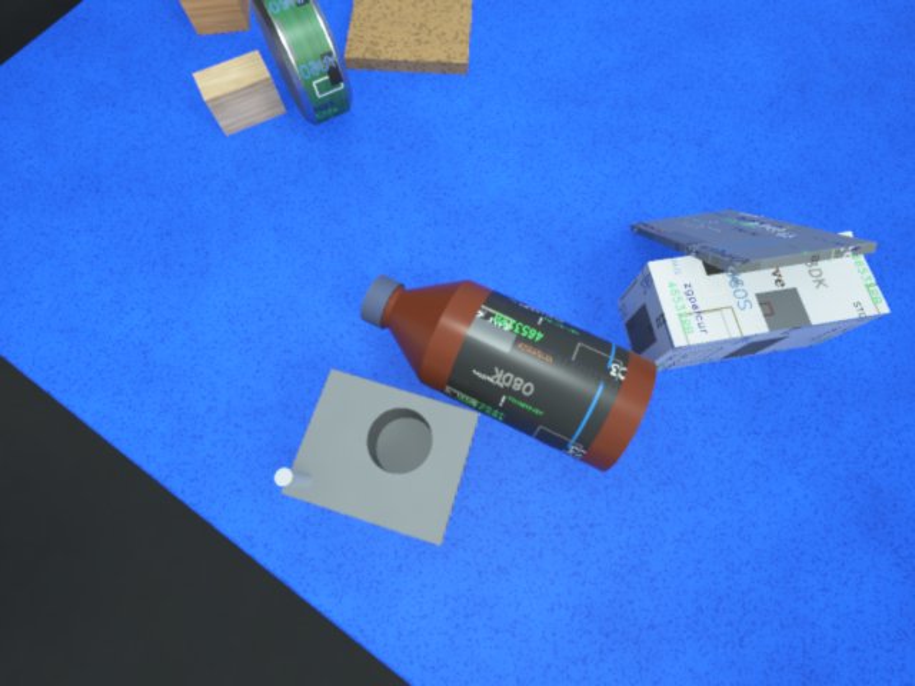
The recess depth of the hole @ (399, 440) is 3 centimeters.
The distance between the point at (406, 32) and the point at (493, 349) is 29 centimeters.
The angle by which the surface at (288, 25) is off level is 26°.
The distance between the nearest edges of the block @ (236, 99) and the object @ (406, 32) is 6 centimeters.
